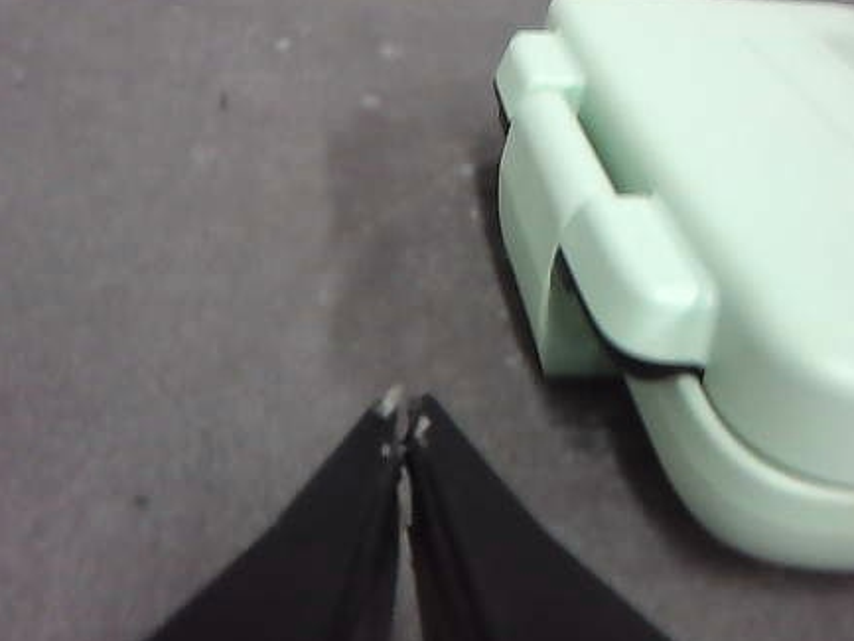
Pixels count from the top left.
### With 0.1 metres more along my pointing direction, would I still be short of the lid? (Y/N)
Y.

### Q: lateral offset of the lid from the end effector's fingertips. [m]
0.127 metres right.

